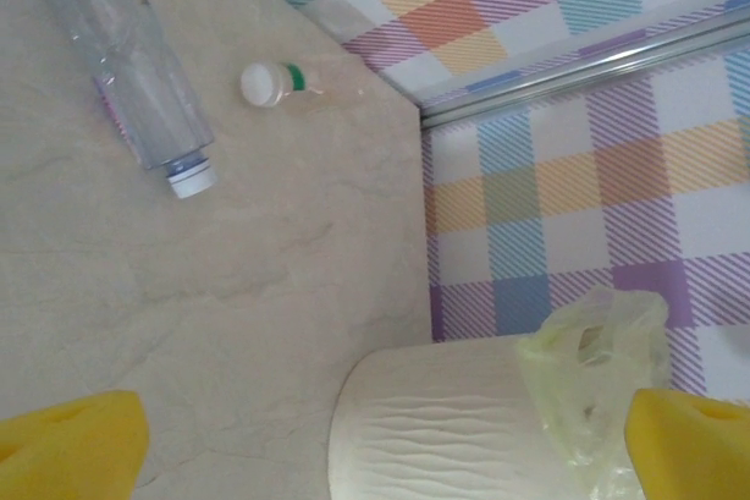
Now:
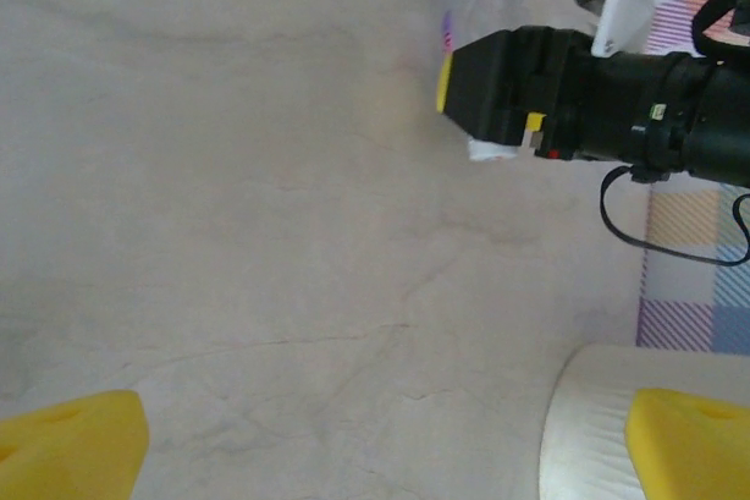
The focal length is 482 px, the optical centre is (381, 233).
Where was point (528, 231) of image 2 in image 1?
[269, 273]
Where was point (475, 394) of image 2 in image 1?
[228, 450]
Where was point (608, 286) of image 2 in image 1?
[388, 291]
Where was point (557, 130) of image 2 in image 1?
moved
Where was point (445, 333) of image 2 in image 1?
[171, 407]
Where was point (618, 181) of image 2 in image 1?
[379, 190]
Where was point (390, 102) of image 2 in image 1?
[38, 203]
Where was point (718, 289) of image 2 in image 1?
[493, 265]
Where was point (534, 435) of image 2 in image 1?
[317, 460]
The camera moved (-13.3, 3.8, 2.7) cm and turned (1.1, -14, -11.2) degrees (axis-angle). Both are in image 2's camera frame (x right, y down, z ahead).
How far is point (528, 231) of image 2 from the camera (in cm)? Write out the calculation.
Match in image 1: (269, 273)
Lens distortion: small
Corrected for the turn = (269, 273) rotated by (-1.1, 14, 11.2) degrees = (382, 270)
Parallax in x = 382 - 528 = -146 px
Pixels from centre = 382 - 381 = 1 px
Depth = (focal length * move right - pixels from centre * move ahead) / parallax = (482 * (-13.3) - 1 * 2.7) / (-146) = (-6410.6 - 2.7) / (-146) = -6413.3 / (-146) = 43.9 cm
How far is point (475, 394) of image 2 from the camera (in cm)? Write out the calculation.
Match in image 1: (228, 450)
Lens distortion: small
Corrected for the turn = (228, 450) rotated by (-1.1, 14, 11.2) degrees = (312, 428)
Parallax in x = 312 - 475 = -163 px
Pixels from centre = 312 - 381 = -69 px
Depth = (focal length * move right - pixels from centre * move ahead) / parallax = (482 * (-13.3) - (-69) * 2.7) / (-163) = (-6410.6 - (-186.3)) / (-163) = -6224.3 / (-163) = 38.2 cm
